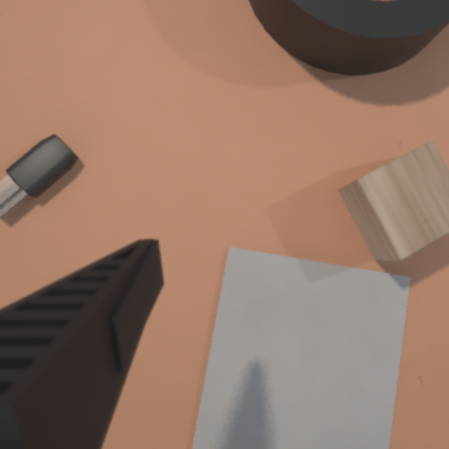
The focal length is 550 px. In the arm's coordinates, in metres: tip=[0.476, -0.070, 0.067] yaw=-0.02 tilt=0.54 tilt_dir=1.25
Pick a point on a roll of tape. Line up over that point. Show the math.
Roll of tape: pixel (349, 20)
Where the gripper would land: (288, 257)
Offset right in the picture ≈ 0.019 m
Offset up in the picture ≈ 0.096 m
Picture right, in the arm's axes = (cos(yaw), sin(yaw)) = (cos(-0.02), sin(-0.02)) = (1.000, -0.020)
Picture up, in the arm's axes = (-sin(yaw), cos(yaw)) = (0.020, 1.000)
Move = offset right · picture right + offset up · picture up = 0.019 · (1.000, -0.020) + 0.096 · (0.020, 1.000) = (0.021, 0.096) m
New position = tip + move = (0.476, -0.070) + (0.021, 0.096) = (0.497, 0.026) m
Length of the move = √(0.021² + 0.096²) = 0.098 m
Lined up to begin with (within 0.02 m)? 0.098 ≥ 0.02, so no
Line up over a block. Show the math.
Block: pixel (406, 204)
Where the gripper would land: (288, 257)
Offset right in the picture ≈ 0.045 m
Offset up in the picture ≈ 0.022 m
Picture right, in the arm's axes = (cos(yaw), sin(yaw)) = (cos(-0.02), sin(-0.02)) = (1.000, -0.020)
Picture up, in the arm's axes = (-sin(yaw), cos(yaw)) = (0.020, 1.000)
Move = offset right · picture right + offset up · picture up = 0.045 · (1.000, -0.020) + 0.022 · (0.020, 1.000) = (0.045, 0.021) m
New position = tip + move = (0.476, -0.070) + (0.045, 0.021) = (0.521, -0.049) m
Length of the move = √(0.045² + 0.021²) = 0.050 m
Lined up to begin with (within 0.02 m)? 0.050 ≥ 0.02, so no
